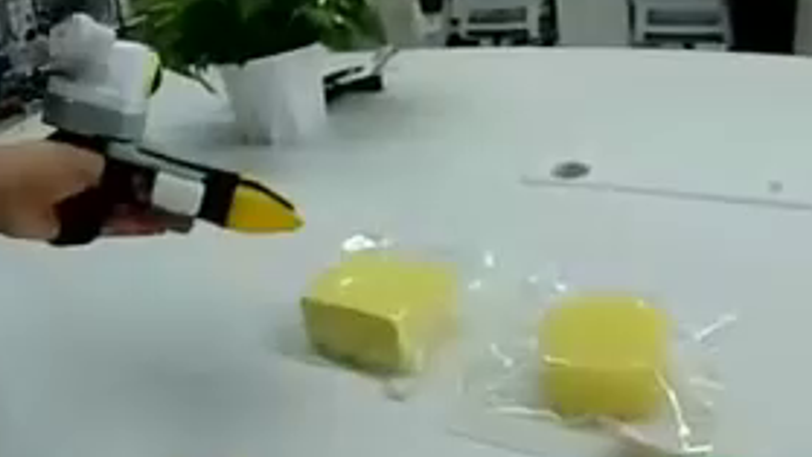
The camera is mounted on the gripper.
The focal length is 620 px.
With a gradient filter shading the upper part of the frame, which of the potted plant or the yellow silicone block near (603, 339) receives heavier shading?
the potted plant
With a gradient filter shading the upper part of the frame, which of the potted plant or the yellow silicone block near (603, 339) receives heavier shading?
the potted plant
Suppose the frame were flipped horizontally; would the yellow silicone block near (603, 339) then be rightward of the potted plant?
no
A person faces the camera. To push the potted plant toward the yellow silicone block near (603, 339), which way should they slide it, their left or right?
left
